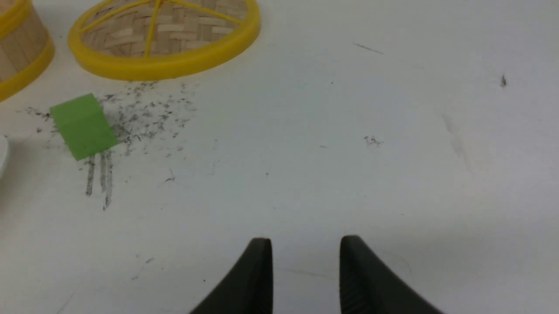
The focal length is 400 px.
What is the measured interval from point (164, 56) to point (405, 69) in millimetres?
238

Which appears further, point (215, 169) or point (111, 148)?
point (111, 148)

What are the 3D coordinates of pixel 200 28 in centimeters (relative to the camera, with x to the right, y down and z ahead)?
(-9.3, -14.5, 42.3)

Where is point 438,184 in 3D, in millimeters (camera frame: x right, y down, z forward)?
(105, 14, 277)

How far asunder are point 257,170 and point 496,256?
0.549ft

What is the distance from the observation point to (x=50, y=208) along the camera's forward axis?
0.936 feet

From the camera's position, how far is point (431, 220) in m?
0.257

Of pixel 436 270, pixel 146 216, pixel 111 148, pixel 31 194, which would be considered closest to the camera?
pixel 436 270

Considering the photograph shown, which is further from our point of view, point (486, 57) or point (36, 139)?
point (486, 57)

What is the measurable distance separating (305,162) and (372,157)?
0.051 m

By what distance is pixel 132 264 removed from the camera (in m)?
0.248

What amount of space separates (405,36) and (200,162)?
0.875 ft

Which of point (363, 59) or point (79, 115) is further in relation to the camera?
point (363, 59)

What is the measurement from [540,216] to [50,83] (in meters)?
0.451

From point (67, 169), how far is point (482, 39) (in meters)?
0.412

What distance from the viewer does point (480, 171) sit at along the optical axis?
0.931 ft

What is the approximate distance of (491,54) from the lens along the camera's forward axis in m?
0.392

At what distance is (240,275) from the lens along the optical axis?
0.301ft

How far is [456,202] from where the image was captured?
265 millimetres

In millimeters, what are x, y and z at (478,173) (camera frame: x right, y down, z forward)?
(136, 7, 283)

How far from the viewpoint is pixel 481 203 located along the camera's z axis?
26.3 cm

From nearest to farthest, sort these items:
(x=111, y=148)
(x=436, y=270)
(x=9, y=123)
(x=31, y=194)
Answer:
(x=436, y=270)
(x=31, y=194)
(x=111, y=148)
(x=9, y=123)

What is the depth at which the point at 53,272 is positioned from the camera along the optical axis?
0.247 metres
